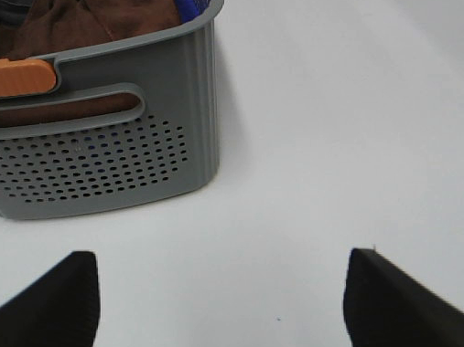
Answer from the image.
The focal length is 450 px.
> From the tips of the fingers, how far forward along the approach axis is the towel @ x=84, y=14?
38 centimetres.
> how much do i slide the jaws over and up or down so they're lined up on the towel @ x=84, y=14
13 centimetres left; 5 centimetres up.
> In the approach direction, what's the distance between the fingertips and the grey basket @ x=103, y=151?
25 centimetres.
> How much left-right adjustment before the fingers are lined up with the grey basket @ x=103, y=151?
9 centimetres left.
